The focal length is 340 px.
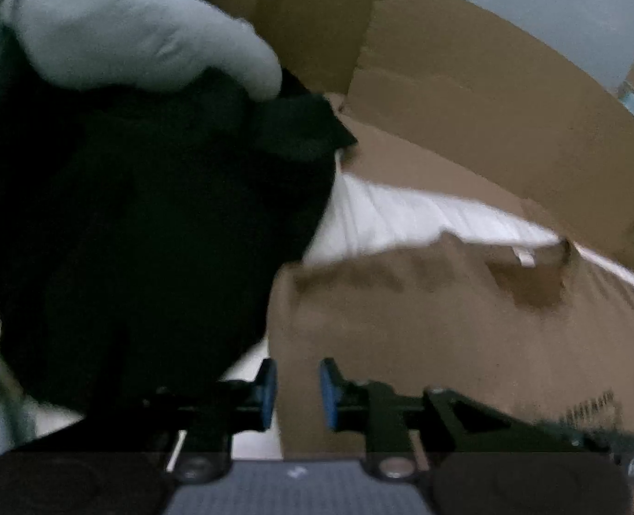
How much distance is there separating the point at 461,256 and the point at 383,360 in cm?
12.4

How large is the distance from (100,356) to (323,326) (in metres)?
0.131

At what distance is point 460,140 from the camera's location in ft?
1.484

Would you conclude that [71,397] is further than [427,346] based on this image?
No

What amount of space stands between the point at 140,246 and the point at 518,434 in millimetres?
194

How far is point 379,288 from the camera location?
0.223 m

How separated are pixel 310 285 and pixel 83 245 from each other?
14.2 centimetres

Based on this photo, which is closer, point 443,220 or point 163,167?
point 163,167

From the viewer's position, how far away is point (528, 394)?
21.0 cm

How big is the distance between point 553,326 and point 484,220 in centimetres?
12.7

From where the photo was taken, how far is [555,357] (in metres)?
0.237

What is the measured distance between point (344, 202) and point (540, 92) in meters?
0.353

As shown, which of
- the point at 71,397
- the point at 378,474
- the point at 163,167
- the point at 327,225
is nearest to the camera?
the point at 378,474

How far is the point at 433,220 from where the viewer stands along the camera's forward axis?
289mm

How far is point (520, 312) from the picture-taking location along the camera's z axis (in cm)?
25.5

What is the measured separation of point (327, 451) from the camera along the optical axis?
16.1 cm

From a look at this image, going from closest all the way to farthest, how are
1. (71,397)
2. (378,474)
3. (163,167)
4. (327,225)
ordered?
(378,474), (71,397), (163,167), (327,225)

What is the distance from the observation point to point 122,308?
16.6cm

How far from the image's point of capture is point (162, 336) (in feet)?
0.562

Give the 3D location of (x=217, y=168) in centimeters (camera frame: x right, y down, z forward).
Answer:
(-6.2, -5.7, 20.4)

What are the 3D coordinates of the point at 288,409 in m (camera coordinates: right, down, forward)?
(-0.015, 0.082, 0.170)

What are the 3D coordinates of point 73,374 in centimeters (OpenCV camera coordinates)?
(-13.5, 6.3, 14.5)

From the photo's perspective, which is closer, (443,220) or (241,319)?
(241,319)
